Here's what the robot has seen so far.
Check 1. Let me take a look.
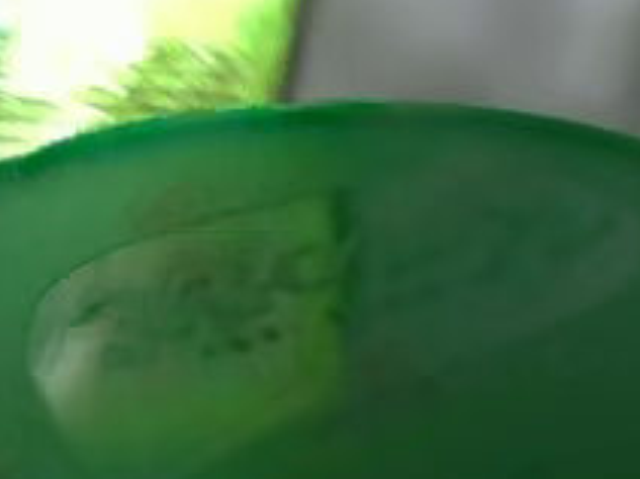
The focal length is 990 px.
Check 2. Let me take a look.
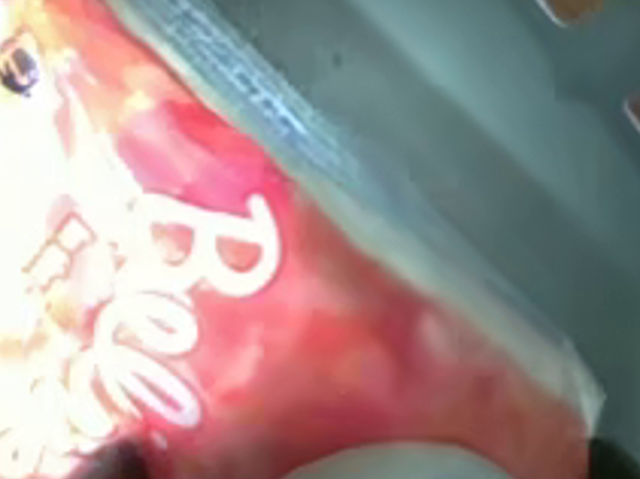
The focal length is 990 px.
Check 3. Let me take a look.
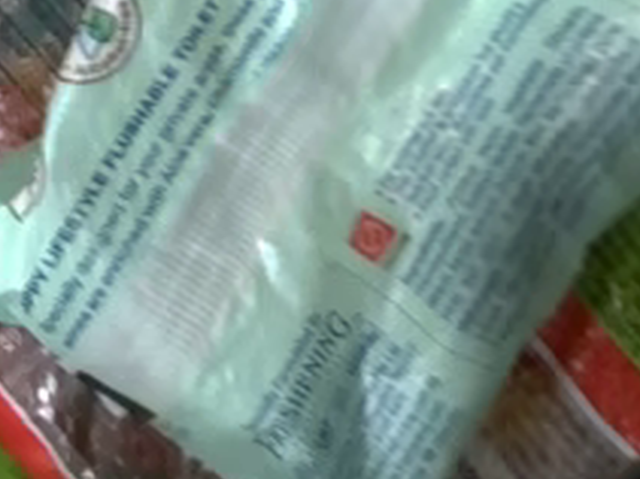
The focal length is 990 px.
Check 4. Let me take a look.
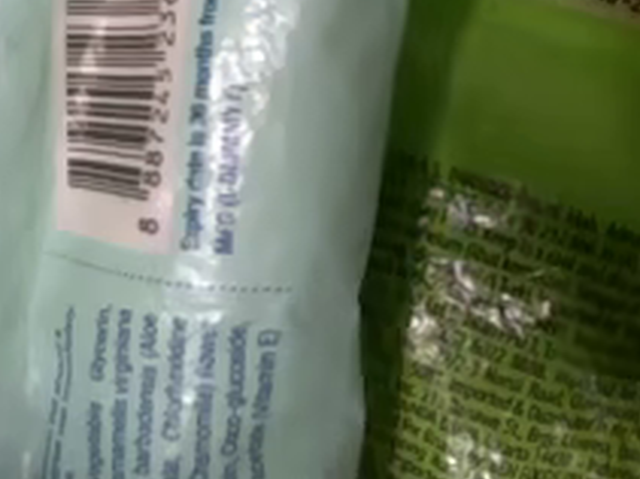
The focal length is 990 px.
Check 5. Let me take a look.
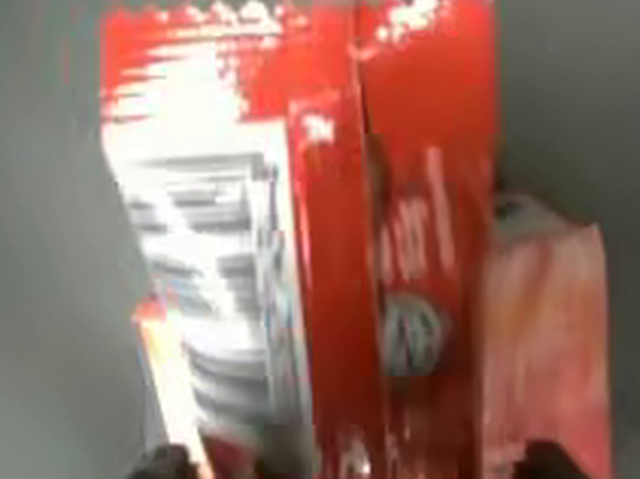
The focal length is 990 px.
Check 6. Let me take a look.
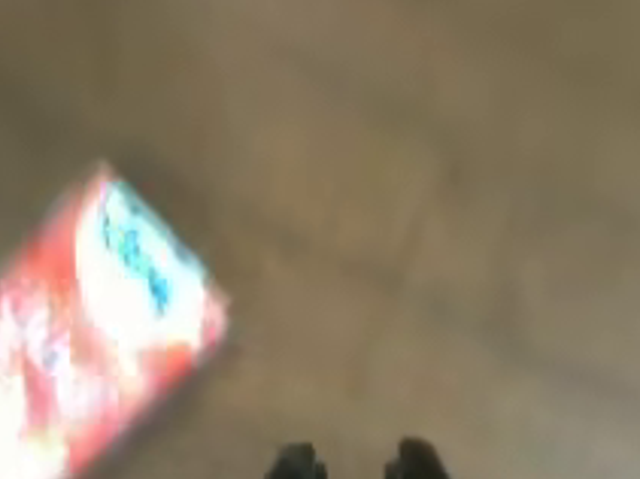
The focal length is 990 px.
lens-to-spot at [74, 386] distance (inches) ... 9.6
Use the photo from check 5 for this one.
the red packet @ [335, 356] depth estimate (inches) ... 3.3
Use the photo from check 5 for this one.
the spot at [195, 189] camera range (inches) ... 3.2
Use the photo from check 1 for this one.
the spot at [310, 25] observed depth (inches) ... 4.9
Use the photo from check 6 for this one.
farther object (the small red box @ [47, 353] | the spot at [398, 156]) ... spot at [398, 156]
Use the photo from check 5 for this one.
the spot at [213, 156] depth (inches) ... 3.1
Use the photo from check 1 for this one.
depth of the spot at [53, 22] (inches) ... 4.2
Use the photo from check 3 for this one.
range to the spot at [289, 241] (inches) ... 4.6
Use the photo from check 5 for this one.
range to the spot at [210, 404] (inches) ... 3.4
